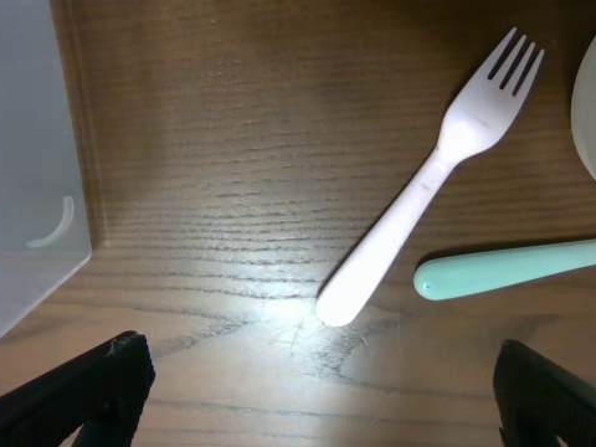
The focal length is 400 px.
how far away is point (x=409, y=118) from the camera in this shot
By my estimate, point (x=409, y=118) is 17.7 cm from the camera.
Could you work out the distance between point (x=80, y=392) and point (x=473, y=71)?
distance from point (x=80, y=392) to point (x=473, y=71) is roughly 17.6 cm
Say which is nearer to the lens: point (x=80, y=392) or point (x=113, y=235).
Depth-wise, of point (x=80, y=392) and point (x=113, y=235), the nearer is point (x=80, y=392).
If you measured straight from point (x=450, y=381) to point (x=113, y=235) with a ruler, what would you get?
From point (x=450, y=381) to point (x=113, y=235) it is 19.9 cm.
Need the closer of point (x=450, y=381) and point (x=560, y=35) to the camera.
Of point (x=450, y=381) and point (x=560, y=35), the camera is closer to point (x=560, y=35).
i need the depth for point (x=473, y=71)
Point (x=473, y=71) lies at roughly 16.7 cm from the camera.
